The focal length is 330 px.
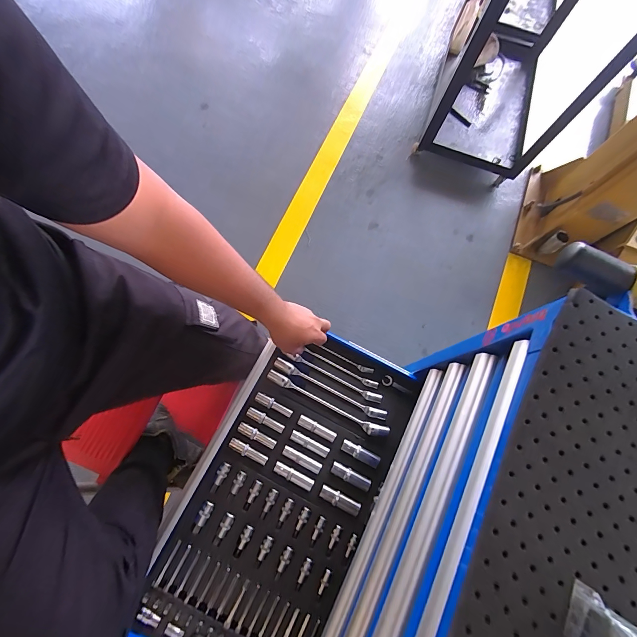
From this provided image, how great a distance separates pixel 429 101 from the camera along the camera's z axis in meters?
1.70

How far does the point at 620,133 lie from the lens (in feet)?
3.96

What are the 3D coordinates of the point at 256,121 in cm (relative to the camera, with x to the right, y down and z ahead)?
(-29.5, -94.5, 160.1)

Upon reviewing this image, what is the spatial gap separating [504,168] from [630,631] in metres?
1.67

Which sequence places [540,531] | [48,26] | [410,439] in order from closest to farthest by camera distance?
[540,531], [410,439], [48,26]

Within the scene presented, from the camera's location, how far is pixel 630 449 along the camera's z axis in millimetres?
282

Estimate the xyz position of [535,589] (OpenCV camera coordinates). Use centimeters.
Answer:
(16.1, 20.1, 24.8)

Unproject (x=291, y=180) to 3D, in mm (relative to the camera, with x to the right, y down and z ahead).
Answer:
(-126, -636, 1539)

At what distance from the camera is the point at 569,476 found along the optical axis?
273 mm

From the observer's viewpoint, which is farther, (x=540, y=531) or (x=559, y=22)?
(x=559, y=22)

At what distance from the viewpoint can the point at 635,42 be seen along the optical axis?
3.122 ft

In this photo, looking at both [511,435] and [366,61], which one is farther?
[366,61]

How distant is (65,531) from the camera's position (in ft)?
1.36

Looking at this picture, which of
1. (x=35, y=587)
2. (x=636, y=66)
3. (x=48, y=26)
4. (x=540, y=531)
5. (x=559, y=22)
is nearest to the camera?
(x=540, y=531)

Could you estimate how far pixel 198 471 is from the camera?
61.1cm

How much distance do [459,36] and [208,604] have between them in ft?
7.46

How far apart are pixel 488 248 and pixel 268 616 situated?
1.49 m

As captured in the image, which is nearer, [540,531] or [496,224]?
[540,531]

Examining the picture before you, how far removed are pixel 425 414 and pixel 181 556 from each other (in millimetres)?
487

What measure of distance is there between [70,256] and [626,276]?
2.116 feet

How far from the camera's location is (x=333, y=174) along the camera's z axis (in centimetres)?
153.8

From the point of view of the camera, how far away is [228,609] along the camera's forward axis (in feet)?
1.82

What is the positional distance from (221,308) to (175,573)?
17.95 inches
